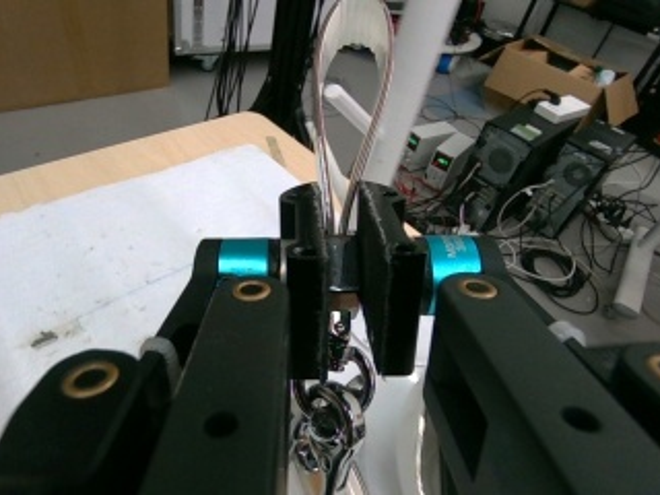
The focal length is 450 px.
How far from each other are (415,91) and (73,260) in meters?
0.30

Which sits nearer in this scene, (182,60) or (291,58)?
(291,58)

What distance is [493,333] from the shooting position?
0.07 meters

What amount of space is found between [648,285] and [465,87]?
1451 millimetres

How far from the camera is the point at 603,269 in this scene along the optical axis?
1.56 meters

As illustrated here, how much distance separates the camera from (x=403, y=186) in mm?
1678

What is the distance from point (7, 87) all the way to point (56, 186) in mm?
1475

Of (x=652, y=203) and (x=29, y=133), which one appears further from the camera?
(x=652, y=203)

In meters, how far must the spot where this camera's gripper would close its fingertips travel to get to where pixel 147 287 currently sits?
0.28

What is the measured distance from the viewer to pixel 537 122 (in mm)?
1474

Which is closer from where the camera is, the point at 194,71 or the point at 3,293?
the point at 3,293

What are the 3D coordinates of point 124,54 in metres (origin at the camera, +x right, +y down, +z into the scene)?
(-0.800, -0.751, 1.689)

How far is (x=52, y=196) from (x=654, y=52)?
2825 mm

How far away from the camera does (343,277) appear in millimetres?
113

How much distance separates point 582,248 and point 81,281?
167.6 cm

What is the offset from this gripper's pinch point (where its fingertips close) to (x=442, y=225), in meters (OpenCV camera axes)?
(0.371, -0.079, 1.416)

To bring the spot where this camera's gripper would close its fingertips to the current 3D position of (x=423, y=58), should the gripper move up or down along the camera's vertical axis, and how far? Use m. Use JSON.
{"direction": "up", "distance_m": 0.086}

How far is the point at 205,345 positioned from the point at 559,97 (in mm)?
1835

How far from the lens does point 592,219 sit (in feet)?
5.78

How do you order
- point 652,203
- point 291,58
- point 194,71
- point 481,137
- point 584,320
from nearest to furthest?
point 291,58
point 584,320
point 481,137
point 652,203
point 194,71

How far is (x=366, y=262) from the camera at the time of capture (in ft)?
0.34

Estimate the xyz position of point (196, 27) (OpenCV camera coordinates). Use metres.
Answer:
(-0.572, -0.942, 1.880)

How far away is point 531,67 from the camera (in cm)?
221.8

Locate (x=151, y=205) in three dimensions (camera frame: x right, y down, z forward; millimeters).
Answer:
(-172, -41, 420)

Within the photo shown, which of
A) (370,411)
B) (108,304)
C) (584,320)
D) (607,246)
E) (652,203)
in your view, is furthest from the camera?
(652,203)

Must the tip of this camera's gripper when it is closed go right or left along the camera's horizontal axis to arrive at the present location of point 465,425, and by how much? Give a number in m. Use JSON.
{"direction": "right", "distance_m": 0.019}

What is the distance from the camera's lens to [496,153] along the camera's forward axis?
56.73 inches
